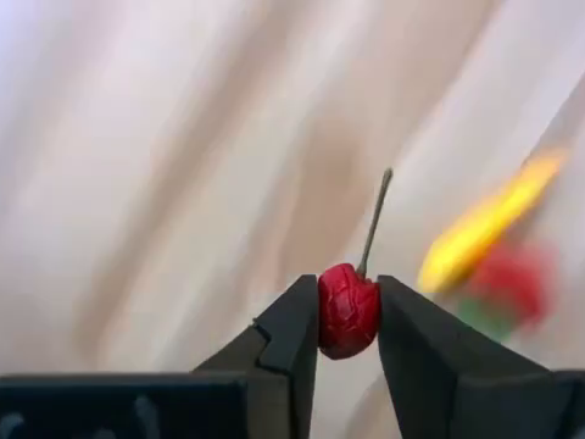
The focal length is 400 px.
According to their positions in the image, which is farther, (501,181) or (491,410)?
(501,181)

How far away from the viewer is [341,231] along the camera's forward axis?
167 mm

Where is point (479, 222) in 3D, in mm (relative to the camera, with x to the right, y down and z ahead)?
(74, 1, 152)

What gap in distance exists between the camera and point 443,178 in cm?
16.1

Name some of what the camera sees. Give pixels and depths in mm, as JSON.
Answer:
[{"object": "small red cherry", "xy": [349, 320], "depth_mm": 92}, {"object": "stem", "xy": [386, 179], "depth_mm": 162}]

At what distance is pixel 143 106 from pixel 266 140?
0.053 metres

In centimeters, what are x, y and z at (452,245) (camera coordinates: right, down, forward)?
(6.4, 1.0, 15.4)

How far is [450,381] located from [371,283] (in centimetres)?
4.1

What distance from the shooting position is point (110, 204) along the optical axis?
0.174 metres

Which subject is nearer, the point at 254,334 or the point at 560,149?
the point at 254,334

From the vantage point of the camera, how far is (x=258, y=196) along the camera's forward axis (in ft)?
0.552

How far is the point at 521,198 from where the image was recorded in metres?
0.149

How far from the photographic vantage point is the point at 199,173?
169 millimetres

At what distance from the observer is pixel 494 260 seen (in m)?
0.151

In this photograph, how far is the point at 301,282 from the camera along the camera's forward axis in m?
0.100

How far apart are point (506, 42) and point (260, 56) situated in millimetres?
97

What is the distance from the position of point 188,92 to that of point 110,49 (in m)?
0.036
